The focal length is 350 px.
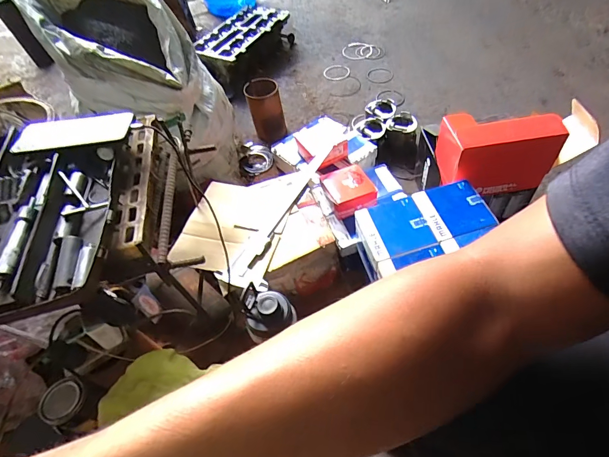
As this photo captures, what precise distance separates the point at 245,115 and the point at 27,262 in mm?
892

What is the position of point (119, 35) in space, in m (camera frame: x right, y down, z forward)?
(-0.414, -0.438, 0.855)

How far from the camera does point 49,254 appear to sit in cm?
49.0

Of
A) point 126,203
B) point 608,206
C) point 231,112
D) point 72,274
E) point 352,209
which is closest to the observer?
point 608,206

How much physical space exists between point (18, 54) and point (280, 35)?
3.901 ft

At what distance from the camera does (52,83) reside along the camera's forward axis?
156.2 centimetres

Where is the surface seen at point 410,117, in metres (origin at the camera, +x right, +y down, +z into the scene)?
(0.316, -0.329, 1.017)

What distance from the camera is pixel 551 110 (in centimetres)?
110.8

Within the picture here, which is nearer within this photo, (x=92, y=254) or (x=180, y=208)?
(x=92, y=254)

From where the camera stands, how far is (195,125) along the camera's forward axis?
89.9 cm

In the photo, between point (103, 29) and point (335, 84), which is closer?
point (103, 29)

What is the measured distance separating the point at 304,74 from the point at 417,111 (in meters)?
0.487

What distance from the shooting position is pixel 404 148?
1.038 metres

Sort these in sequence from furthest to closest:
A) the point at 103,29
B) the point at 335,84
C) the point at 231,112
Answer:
the point at 335,84
the point at 231,112
the point at 103,29

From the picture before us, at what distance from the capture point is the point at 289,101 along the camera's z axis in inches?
51.30

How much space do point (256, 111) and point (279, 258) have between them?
0.602 metres

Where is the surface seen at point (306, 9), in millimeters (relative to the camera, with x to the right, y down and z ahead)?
(19, -1133, 1841)

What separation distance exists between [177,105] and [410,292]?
80.0cm

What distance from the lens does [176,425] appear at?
0.531ft

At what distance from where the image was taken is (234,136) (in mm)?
1185

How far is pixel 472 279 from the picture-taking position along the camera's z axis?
0.657 feet

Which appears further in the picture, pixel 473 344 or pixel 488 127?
pixel 488 127

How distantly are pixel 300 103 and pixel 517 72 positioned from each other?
0.819 meters
